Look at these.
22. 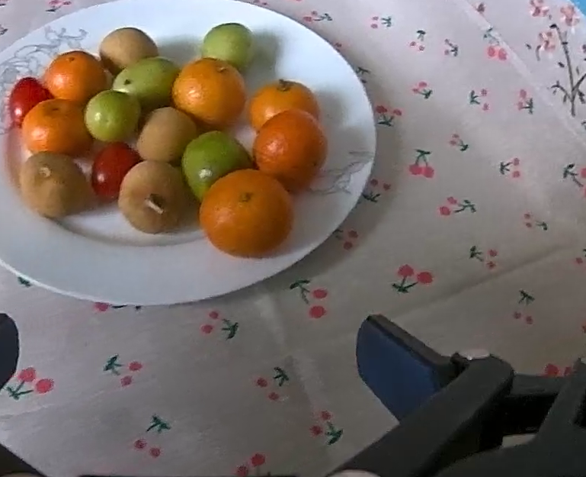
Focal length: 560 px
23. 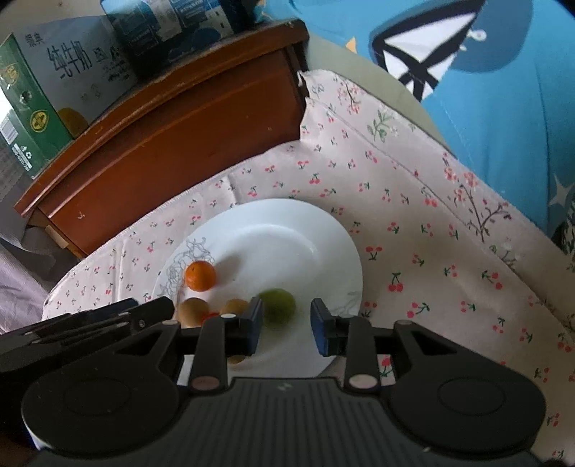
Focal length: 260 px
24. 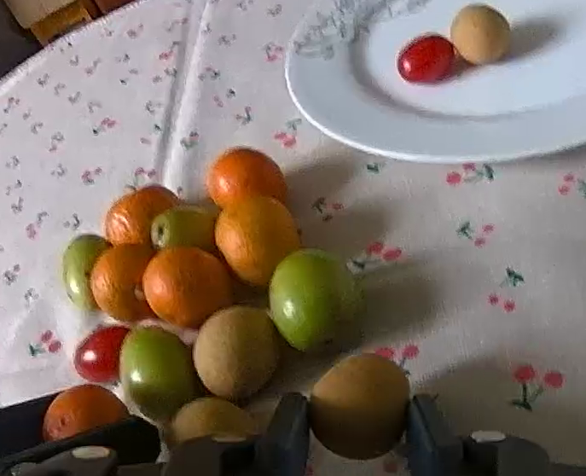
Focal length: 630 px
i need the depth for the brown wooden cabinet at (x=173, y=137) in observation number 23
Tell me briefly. 308 millimeters from the camera.
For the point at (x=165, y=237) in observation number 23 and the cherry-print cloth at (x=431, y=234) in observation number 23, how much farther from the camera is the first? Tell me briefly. Close to 129 millimeters.
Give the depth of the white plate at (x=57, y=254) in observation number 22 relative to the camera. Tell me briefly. Somewhere near 209 millimeters.
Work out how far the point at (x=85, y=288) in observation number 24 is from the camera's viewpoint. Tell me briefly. It's about 252 millimeters away.
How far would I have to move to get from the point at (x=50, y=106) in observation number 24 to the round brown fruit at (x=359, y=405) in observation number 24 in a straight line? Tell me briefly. Roughly 373 millimeters.
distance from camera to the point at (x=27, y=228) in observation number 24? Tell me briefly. Roughly 337 millimeters.
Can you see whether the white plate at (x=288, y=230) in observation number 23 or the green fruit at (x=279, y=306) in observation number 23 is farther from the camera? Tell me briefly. I think the white plate.
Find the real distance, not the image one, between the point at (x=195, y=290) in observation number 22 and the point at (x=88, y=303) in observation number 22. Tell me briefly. About 45 millimeters apart.
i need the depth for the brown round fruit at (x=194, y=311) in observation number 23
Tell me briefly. Estimated at 211 millimeters.
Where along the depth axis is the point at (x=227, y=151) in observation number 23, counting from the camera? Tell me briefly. The point at (x=227, y=151) in observation number 23 sits about 350 millimeters away.
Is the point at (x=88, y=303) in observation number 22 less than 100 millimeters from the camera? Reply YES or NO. NO
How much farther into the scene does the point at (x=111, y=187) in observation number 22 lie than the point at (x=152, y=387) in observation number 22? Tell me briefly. Roughly 32 millimeters farther from the camera.
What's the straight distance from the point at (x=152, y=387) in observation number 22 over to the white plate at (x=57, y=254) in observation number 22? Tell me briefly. They're about 65 millimeters apart.
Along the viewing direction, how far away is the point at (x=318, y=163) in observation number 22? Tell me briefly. Estimated at 229 millimeters.
